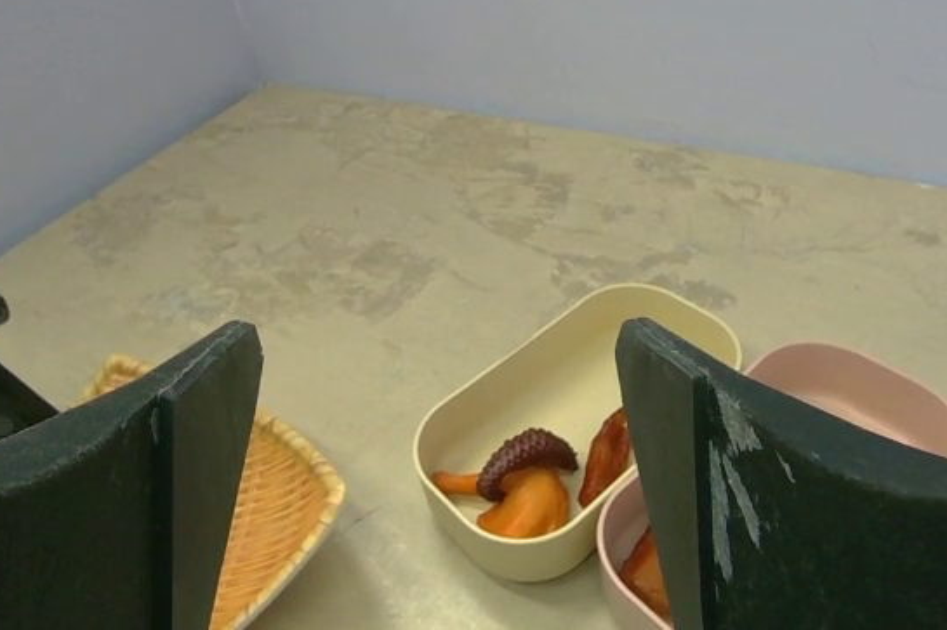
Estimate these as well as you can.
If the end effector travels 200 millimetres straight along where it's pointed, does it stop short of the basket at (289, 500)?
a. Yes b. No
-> b
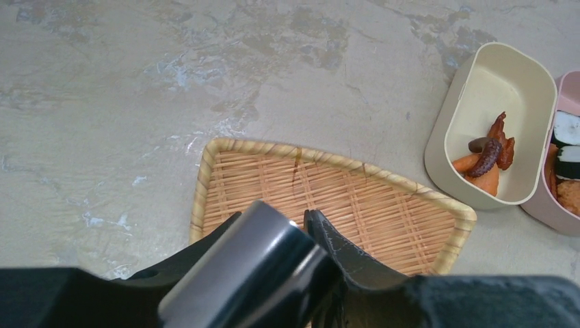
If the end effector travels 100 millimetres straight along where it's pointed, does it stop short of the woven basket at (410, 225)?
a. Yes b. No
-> b
